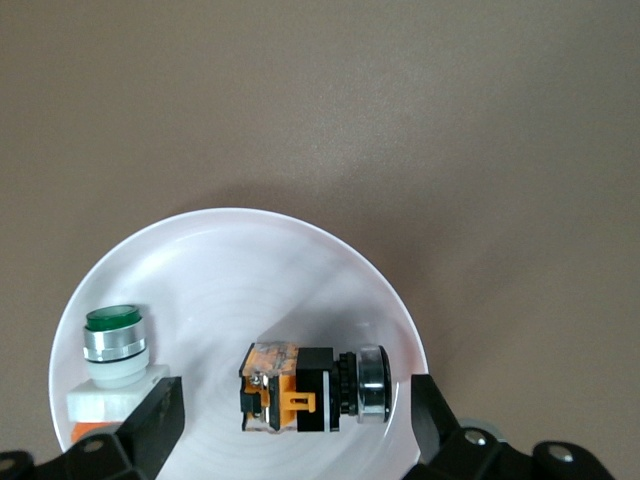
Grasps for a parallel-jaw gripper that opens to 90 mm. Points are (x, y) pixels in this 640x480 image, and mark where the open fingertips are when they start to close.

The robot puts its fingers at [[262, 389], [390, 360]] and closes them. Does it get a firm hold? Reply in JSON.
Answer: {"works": false, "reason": "finger_hits_object"}

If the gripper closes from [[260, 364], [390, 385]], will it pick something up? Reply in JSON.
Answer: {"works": false, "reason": "finger_hits_object"}

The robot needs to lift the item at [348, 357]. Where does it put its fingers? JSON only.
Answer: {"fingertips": [[230, 368], [405, 384]]}

